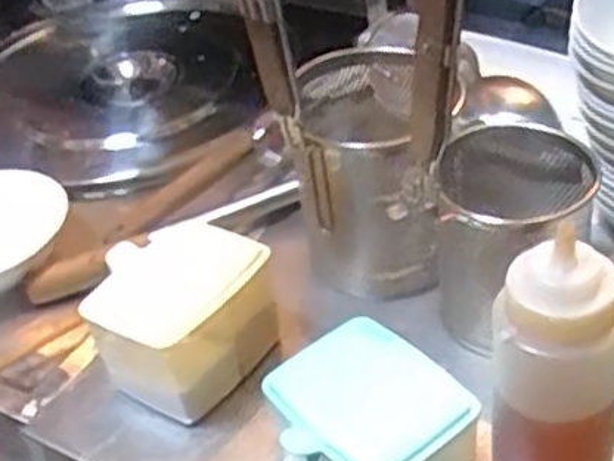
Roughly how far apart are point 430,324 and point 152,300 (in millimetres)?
204

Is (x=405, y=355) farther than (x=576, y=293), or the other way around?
(x=405, y=355)

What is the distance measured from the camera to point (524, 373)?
0.433 metres

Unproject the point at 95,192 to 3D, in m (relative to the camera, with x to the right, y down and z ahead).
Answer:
(-0.197, -0.035, 0.912)

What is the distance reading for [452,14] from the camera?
1.674 feet

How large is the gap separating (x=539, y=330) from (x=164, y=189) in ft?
1.752

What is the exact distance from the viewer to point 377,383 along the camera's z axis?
0.563m

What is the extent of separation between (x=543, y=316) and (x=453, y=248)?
0.330 meters

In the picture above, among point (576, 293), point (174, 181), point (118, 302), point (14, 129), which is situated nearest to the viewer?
point (576, 293)

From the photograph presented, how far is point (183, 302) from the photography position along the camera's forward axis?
64.9 cm

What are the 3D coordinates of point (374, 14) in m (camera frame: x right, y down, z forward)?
(0.070, -0.223, 0.979)

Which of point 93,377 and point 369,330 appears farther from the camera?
point 93,377

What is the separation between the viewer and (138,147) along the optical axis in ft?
3.341

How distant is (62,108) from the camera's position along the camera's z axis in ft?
3.434

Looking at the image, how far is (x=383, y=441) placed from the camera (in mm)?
531

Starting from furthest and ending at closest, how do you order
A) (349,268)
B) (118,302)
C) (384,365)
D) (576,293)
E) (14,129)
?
(14,129), (349,268), (118,302), (384,365), (576,293)

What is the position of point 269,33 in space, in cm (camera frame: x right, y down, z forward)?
(-2.2, -11.9, 58.0)

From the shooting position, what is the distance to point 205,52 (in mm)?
1103

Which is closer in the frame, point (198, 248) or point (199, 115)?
point (198, 248)

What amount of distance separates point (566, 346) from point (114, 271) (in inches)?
14.21

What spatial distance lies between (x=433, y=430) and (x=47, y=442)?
0.958ft

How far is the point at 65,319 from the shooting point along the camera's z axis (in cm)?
79.3

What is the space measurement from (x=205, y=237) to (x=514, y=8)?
47.5 cm
